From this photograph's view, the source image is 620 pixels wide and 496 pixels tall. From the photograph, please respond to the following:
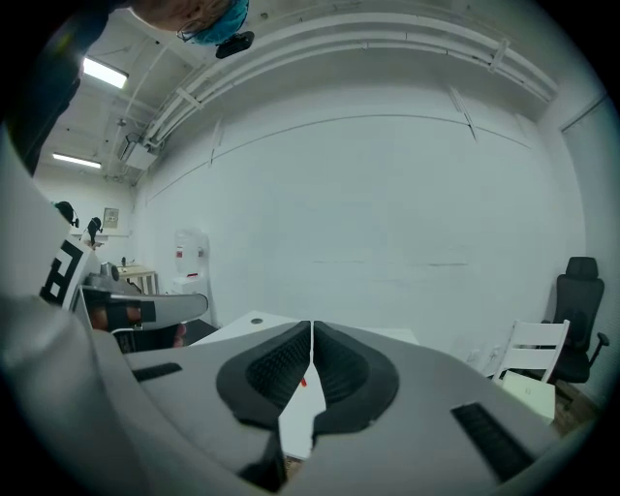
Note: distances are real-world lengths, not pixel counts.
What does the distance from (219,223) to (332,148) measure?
3.849ft

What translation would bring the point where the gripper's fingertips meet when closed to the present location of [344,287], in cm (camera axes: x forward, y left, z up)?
(79.7, -21.1, -19.0)

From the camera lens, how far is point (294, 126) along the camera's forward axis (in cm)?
100.1

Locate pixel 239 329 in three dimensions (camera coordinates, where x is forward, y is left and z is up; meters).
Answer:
(0.619, 0.353, -0.394)

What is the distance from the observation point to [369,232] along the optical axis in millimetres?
858

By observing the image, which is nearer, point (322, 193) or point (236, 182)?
point (322, 193)

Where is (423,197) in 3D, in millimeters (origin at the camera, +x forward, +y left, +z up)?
(748, -688, 321)

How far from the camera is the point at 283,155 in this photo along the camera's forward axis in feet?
3.38

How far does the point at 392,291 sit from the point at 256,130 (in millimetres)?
1757

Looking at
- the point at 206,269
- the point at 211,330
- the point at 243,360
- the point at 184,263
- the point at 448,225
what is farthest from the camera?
the point at 206,269

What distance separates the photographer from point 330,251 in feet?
3.05

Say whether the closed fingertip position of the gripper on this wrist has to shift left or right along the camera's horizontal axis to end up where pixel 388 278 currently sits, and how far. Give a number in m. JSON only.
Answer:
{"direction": "right", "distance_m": 0.473}

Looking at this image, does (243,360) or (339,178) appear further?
(339,178)

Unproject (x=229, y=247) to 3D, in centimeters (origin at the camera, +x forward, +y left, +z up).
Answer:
(120.1, 73.9, 1.4)

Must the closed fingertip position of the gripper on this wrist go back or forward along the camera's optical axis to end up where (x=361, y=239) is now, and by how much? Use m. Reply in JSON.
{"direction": "forward", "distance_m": 0.765}

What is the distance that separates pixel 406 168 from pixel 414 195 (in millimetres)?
188

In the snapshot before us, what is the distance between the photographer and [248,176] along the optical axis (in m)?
1.14

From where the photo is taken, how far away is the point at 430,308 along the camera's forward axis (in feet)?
2.41

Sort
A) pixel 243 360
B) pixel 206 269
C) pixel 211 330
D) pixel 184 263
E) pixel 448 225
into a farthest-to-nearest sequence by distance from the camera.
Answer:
pixel 206 269, pixel 184 263, pixel 211 330, pixel 448 225, pixel 243 360

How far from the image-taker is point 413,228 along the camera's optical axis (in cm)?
77.6

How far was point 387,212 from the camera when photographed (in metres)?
0.82

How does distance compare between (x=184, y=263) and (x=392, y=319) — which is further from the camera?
(x=184, y=263)

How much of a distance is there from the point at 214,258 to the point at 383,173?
157.6cm

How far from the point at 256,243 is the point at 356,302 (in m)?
0.85

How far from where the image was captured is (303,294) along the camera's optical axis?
98.7 cm

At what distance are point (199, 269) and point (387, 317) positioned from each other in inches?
66.07

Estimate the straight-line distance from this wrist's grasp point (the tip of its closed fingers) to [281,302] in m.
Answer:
1.02
